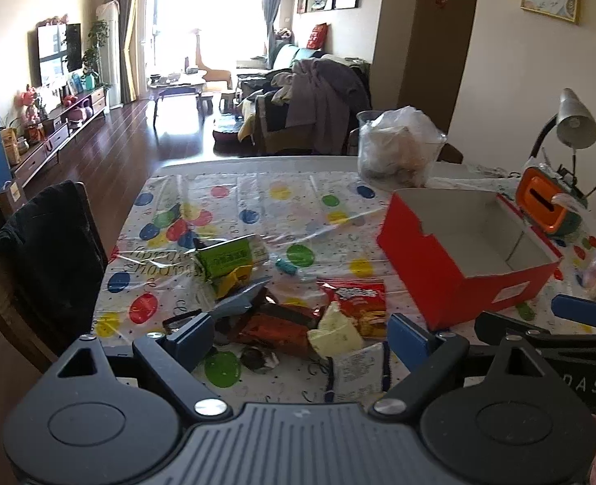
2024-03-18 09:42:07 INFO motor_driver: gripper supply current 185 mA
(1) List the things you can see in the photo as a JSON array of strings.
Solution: ["gripper", "packets and wrappers", "red box", "clear container with a plastic bag", "desk lamp", "orange and black object", "dotted tablecloth", "table", "chair", "television", "low cabinet", "plant", "curtains", "sofa", "red cushion", "picture frames"]
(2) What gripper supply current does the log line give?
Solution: The log gives a gripper supply current of 185 mA.
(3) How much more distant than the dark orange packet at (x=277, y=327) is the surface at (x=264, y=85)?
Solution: 5.7 ft
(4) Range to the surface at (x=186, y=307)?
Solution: 1.3 ft
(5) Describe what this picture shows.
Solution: A robot gripper is held over a table where a pile of crumpled wrappers and packets lies next to an open red box, with a living room in the background.
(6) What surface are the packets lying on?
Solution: They are on a table covered with a white cloth with colourful dots.
